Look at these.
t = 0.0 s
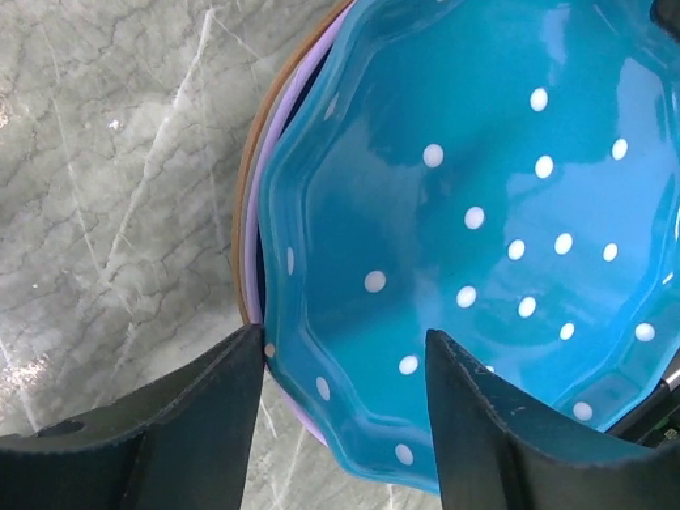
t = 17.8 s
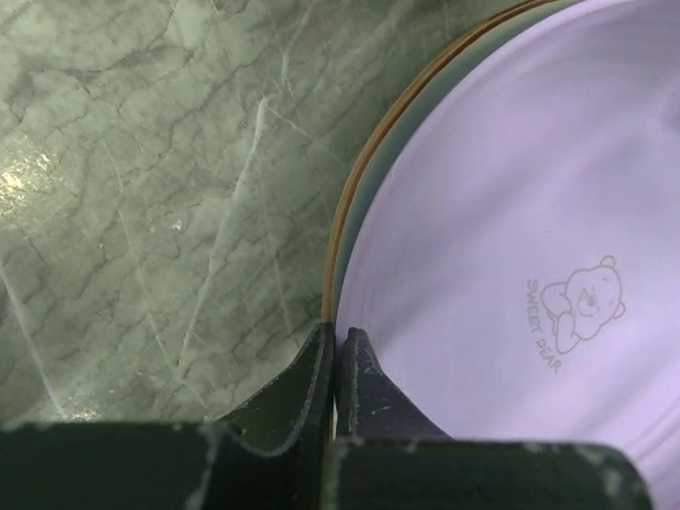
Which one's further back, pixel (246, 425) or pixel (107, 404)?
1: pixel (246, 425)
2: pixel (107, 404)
2: pixel (107, 404)

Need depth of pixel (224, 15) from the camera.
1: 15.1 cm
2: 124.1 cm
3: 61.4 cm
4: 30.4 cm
1: 15.1 cm

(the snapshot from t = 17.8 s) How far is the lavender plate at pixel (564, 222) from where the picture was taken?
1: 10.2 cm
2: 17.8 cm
2: 17.8 cm

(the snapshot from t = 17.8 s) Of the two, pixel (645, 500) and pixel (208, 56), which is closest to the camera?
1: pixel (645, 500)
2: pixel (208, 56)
1: pixel (645, 500)

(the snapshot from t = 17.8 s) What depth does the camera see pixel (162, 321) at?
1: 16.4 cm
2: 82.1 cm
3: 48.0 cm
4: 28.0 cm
1: 16.4 cm

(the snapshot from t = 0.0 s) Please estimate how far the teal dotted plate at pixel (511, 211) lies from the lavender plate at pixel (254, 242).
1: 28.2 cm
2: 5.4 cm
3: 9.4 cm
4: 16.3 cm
3: 9.4 cm

